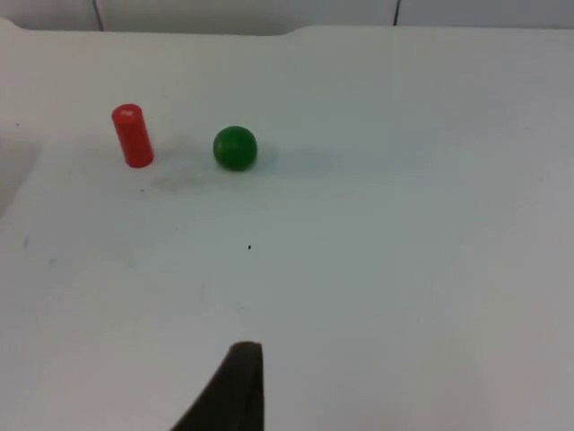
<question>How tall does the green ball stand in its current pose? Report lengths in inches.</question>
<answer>The green ball rises 1.6 inches from the table.</answer>
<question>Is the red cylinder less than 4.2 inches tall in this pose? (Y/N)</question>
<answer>Y</answer>
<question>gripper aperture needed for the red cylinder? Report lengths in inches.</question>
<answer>A gripper closing on the red cylinder needs an opening of about 1.0 inches.</answer>
